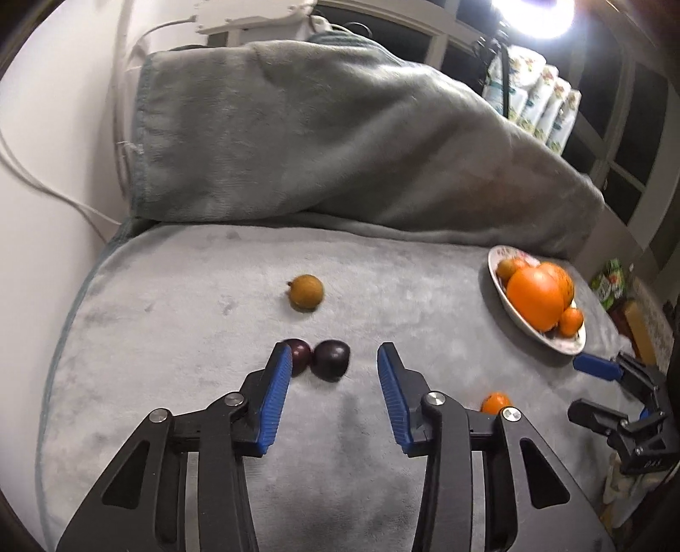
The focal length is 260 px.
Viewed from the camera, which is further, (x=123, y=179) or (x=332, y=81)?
(x=123, y=179)

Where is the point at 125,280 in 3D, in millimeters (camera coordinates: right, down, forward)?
(-189, -2, 180)

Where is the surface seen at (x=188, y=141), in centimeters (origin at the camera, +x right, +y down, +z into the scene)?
(-14.0, -13.5, 19.5)

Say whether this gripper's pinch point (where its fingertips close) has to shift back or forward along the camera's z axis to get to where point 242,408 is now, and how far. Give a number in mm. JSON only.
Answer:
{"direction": "back", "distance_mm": 57}

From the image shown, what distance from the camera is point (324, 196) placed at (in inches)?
10.47

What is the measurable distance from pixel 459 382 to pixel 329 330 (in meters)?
0.114

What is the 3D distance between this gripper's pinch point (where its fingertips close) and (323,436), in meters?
0.059

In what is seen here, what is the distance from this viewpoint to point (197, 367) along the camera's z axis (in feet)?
0.493

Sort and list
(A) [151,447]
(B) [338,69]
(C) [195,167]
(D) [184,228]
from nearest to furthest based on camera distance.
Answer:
(A) [151,447] → (B) [338,69] → (C) [195,167] → (D) [184,228]

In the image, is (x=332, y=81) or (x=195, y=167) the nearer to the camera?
(x=332, y=81)

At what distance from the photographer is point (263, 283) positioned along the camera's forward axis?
21.6cm

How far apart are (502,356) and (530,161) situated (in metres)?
0.275

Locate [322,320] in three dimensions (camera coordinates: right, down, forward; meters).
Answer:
(-0.010, 0.030, 0.203)

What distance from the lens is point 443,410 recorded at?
7.0 centimetres

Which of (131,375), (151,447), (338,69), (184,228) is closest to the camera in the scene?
(151,447)

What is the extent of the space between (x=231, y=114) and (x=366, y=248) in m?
0.197

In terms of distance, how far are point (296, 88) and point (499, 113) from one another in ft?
1.501

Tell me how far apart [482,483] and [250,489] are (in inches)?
5.91

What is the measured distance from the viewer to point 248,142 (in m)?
0.214

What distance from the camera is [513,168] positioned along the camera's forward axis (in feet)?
0.873

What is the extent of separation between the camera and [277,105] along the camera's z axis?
19.6 centimetres

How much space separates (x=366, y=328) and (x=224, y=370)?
113 mm

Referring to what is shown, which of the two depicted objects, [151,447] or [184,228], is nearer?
[151,447]

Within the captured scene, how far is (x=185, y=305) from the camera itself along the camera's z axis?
182 millimetres

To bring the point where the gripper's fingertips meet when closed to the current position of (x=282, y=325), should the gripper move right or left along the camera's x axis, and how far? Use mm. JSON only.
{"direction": "left", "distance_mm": 39}

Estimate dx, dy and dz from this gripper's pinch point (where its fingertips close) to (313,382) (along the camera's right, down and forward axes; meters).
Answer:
(-0.014, 0.032, 0.034)

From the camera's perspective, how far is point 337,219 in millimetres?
297
